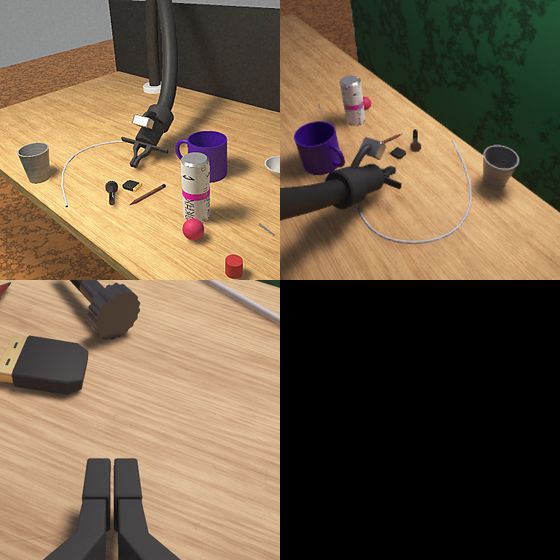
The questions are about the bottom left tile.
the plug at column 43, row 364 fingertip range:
66 mm
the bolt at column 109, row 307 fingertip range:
90 mm
